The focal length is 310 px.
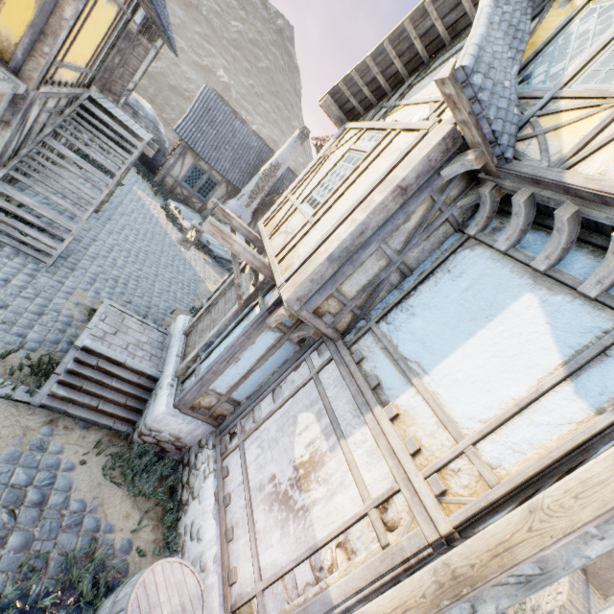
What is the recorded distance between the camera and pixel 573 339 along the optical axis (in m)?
2.78

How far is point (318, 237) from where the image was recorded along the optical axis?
4.64 meters

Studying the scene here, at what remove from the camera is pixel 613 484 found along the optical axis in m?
2.07

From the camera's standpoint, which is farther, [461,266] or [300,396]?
[300,396]

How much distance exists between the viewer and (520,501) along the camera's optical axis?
107 inches

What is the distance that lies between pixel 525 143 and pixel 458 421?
10.5 ft

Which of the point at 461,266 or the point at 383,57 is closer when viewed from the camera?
the point at 461,266

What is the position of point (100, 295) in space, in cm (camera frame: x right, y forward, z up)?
(-521, 774, 28)

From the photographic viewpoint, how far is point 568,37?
3.84 metres

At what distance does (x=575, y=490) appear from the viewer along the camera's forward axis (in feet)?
7.15

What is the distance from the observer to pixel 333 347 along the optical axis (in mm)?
4770

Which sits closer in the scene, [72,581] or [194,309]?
[72,581]

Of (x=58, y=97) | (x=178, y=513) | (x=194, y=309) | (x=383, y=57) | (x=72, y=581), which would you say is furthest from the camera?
(x=194, y=309)

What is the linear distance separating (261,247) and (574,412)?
5615 millimetres

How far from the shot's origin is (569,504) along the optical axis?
2166 millimetres

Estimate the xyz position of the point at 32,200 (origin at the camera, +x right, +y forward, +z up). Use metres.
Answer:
(-6.51, 7.27, 2.51)

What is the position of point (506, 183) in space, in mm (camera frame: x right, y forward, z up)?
(2294, 3537, 1420)

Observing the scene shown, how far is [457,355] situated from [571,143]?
2.43 metres

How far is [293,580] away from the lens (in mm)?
3451

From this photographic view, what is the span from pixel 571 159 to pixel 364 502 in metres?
4.05

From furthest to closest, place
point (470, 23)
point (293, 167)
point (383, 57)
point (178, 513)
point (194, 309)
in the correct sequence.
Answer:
point (293, 167), point (194, 309), point (383, 57), point (470, 23), point (178, 513)

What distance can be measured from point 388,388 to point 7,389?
5.68m

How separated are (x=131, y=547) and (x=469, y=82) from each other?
7131mm
